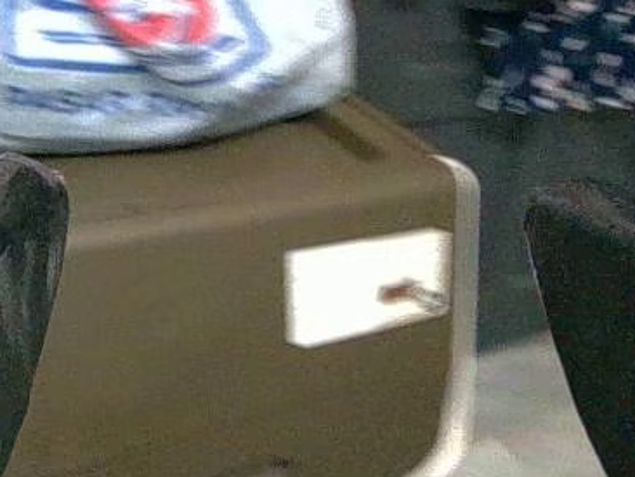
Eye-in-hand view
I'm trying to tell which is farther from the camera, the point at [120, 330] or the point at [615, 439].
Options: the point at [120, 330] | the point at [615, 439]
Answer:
the point at [120, 330]
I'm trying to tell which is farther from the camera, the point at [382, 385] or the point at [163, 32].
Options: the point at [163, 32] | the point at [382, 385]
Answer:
the point at [382, 385]
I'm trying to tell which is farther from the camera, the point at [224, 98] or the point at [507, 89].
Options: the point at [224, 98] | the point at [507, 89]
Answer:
the point at [507, 89]
